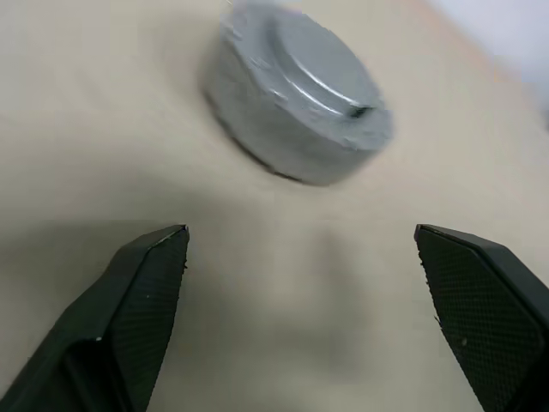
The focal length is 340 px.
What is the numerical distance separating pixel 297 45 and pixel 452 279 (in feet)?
0.302

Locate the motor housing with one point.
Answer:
[258, 130]

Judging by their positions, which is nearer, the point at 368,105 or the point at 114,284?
the point at 114,284

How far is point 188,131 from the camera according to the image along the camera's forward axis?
12.5 cm

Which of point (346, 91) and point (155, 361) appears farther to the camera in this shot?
point (346, 91)

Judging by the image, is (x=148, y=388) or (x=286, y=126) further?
(x=286, y=126)

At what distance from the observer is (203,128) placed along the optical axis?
12.9cm

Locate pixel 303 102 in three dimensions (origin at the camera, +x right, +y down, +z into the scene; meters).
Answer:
(0.010, -0.036, 0.117)

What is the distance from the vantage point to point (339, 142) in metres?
0.120

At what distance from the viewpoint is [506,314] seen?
2.48 inches

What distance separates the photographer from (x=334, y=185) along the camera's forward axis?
15.1cm

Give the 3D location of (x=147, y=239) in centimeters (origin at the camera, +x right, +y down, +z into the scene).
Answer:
(-2.9, 0.8, 7.8)

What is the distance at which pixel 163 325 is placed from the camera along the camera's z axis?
0.247ft

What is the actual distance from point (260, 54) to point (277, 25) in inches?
0.64

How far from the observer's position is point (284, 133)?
119mm

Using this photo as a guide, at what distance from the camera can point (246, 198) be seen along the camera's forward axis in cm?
12.3

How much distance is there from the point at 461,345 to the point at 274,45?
0.354 feet
